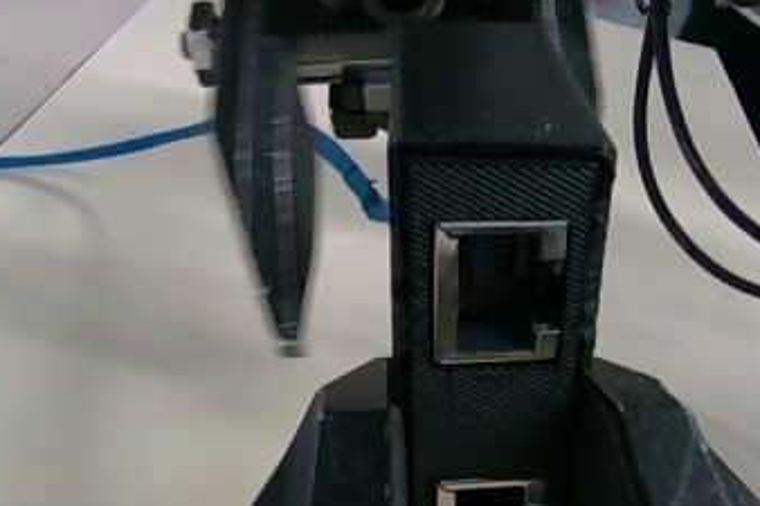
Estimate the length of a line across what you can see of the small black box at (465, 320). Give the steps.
Physical size ≈ 1.9 cm
Edges: (394, 320), (594, 320)
Apparent size = 594 − 394 = 200 px
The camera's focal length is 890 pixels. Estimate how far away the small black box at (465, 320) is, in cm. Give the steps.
Depth = focal length × physical size ÷ apparent size = 890 × 1.9 ÷ 200 = 8.5 cm
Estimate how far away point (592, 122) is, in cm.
8.0
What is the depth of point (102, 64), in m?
0.457
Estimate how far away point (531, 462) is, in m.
0.088
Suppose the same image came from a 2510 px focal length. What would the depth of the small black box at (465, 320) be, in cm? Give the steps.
Depth = focal length × physical size ÷ apparent size = 2510 × 1.9 ÷ 200 = 23.8 cm
